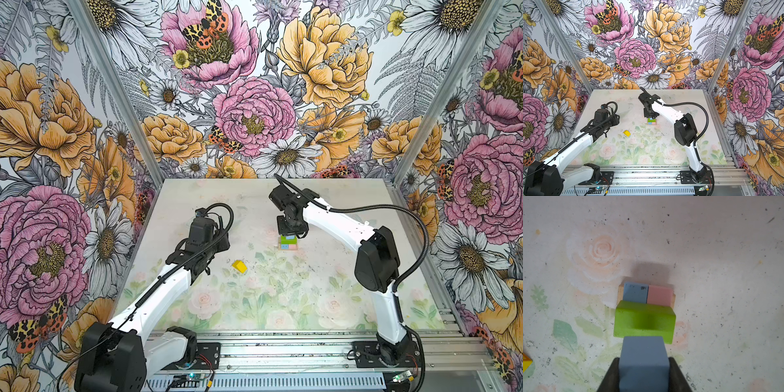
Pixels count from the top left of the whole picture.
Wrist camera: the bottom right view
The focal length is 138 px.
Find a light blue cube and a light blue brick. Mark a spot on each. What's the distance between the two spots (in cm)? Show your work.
Light blue cube: pixel (643, 348), depth ≈ 9.6 cm
Light blue brick: pixel (635, 292), depth ≈ 16.2 cm
Offset in the image plane ≈ 3.4 cm
Depth offset = 16.2 − 9.6 = 6.6 cm
Straight-line distance = √(offset in the image plane² + depth offset²) = √(3.4² + 6.6²) = 7.4 cm
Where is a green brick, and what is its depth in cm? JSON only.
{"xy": [645, 322], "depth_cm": 13.6}
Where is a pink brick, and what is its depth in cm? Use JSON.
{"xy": [659, 295], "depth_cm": 16.3}
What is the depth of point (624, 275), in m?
0.19
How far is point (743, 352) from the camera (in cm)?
20.7
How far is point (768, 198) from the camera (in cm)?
17.4
